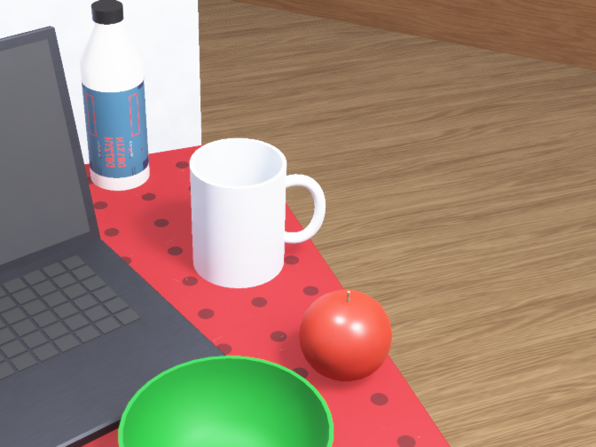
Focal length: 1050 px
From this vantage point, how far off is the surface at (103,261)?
0.961m

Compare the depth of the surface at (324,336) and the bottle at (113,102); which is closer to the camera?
the surface at (324,336)

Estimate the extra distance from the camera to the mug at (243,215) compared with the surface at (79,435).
0.125m

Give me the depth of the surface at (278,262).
0.966m

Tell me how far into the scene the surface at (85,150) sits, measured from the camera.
1.346m

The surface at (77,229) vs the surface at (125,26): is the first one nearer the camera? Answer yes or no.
yes

